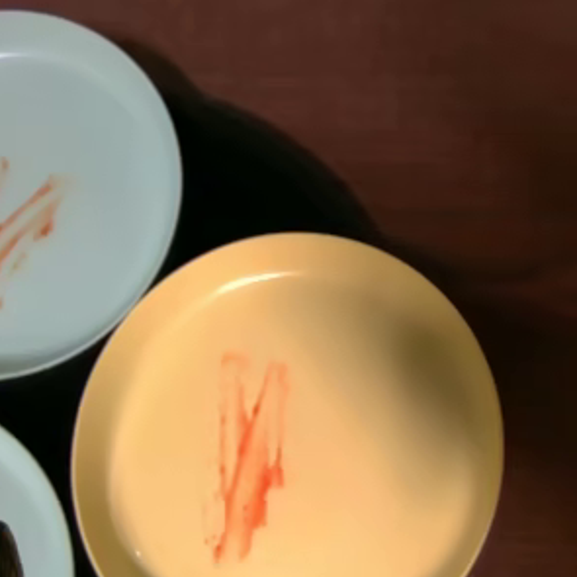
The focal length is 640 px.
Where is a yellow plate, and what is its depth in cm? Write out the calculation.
Position in the image: (288, 454)
Endpoints: (71, 458), (501, 458)
Size in the image = 501 - 71 = 430 px
Actual size ≈ 18.0 cm
Distance = focal length * actual size / size in the image = 640 * 18.0 / 430 = 26.8 cm
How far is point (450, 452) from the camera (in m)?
0.259
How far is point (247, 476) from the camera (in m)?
0.276
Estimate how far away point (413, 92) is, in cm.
34.4
